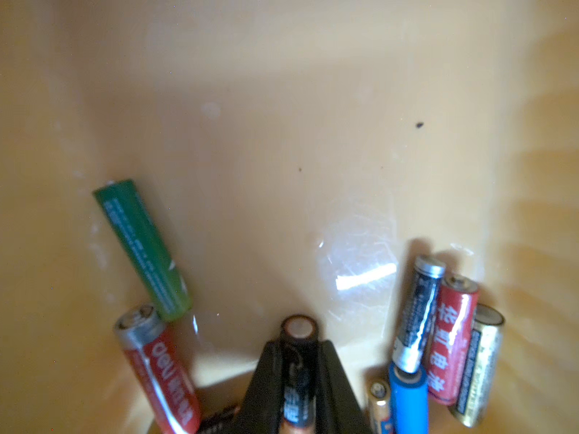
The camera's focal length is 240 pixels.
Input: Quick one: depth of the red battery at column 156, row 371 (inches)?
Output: In camera coordinates, the red battery at column 156, row 371 has a depth of 3.3 in.
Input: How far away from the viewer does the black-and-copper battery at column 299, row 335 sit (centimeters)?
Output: The camera sees the black-and-copper battery at column 299, row 335 at a depth of 8.3 cm.
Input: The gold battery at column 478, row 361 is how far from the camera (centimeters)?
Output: The gold battery at column 478, row 361 sits 8.9 cm from the camera.
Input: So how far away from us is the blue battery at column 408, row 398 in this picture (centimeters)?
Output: From where the picture was taken, the blue battery at column 408, row 398 is about 9.3 cm away.
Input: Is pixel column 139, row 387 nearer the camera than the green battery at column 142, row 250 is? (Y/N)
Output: N
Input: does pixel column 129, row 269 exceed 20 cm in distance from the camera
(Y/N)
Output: N
